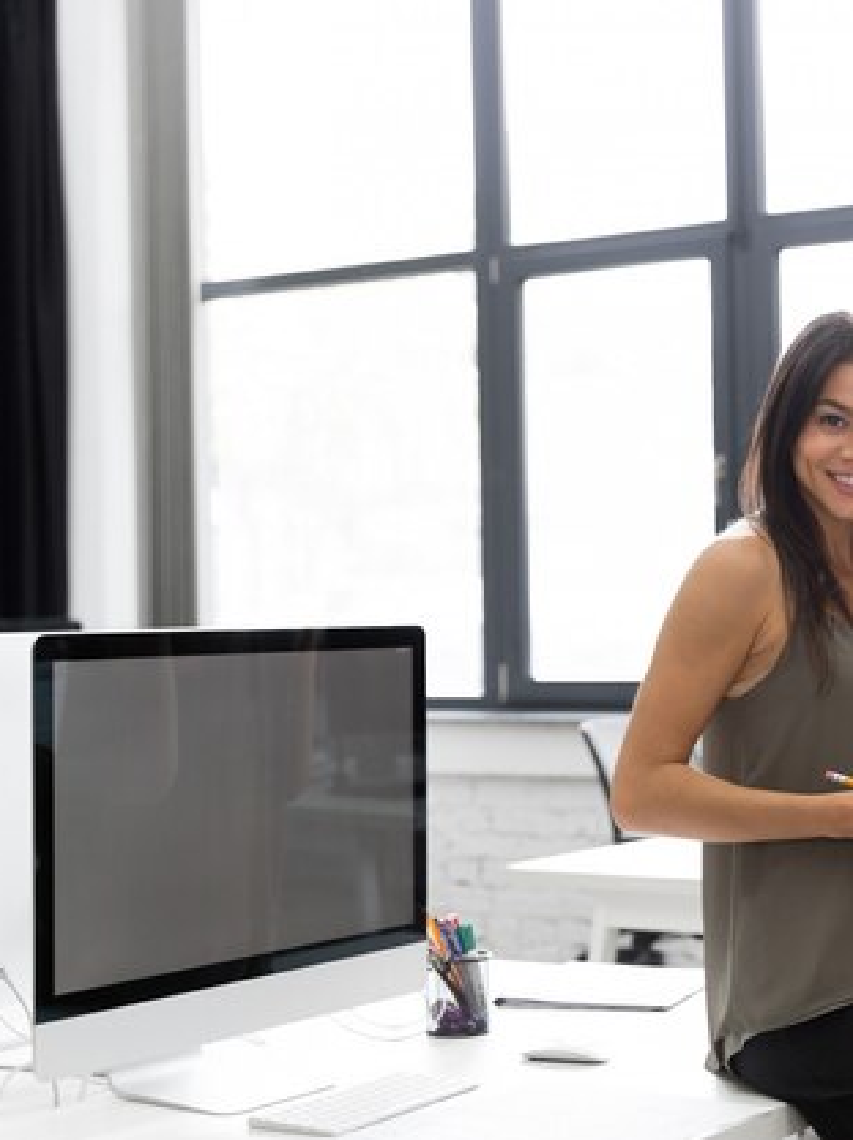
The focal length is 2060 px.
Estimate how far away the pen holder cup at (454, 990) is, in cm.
225.4
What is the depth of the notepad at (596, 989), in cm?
248.0
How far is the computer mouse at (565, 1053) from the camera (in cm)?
209.6
